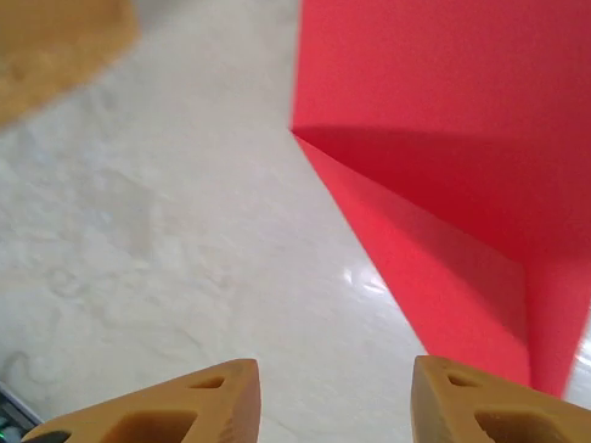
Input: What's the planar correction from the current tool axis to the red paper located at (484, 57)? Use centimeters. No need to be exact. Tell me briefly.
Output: You'd move 4 centimeters right and 5 centimeters up.
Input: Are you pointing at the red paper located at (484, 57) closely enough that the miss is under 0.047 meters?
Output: No.
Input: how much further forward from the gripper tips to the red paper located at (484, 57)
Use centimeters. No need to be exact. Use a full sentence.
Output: The axial distance from the jaws to the red paper located at (484, 57) is 6 centimeters.
